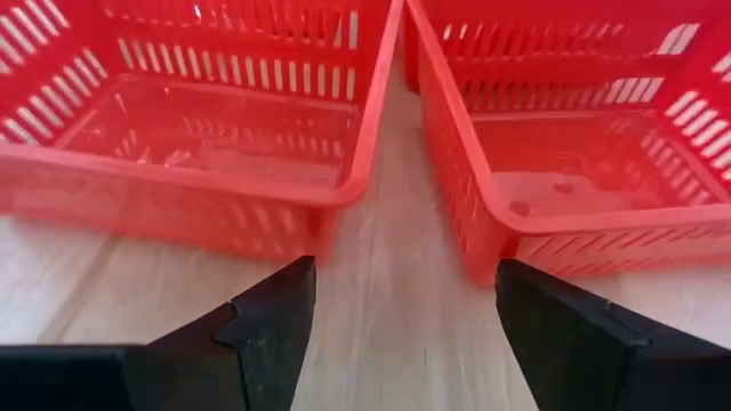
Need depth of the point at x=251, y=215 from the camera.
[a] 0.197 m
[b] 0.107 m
b
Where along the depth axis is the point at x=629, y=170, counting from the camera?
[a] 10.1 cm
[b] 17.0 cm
b
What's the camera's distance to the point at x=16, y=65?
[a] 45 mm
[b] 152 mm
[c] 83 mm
b
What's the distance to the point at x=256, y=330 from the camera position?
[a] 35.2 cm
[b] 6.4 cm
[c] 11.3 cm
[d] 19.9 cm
b
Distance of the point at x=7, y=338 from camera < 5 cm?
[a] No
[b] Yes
a
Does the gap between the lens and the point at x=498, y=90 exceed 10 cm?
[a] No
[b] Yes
b
